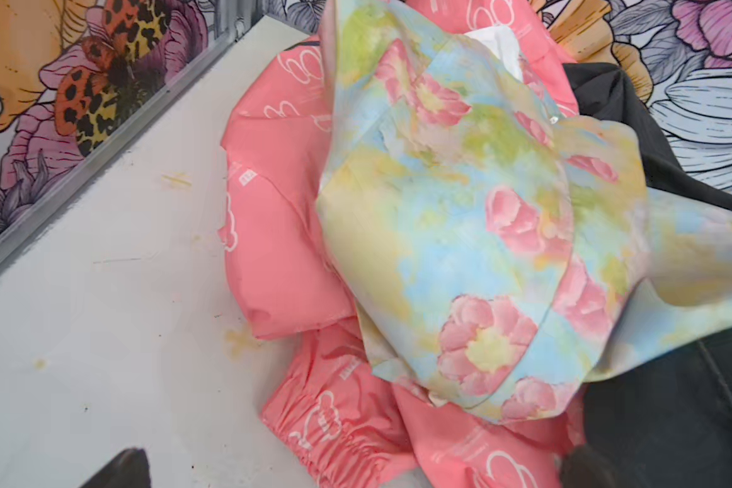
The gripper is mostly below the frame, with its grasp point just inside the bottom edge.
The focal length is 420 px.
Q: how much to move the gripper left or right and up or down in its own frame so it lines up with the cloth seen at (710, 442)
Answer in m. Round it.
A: right by 0.14, down by 0.06
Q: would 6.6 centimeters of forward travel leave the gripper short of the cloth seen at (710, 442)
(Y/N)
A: N
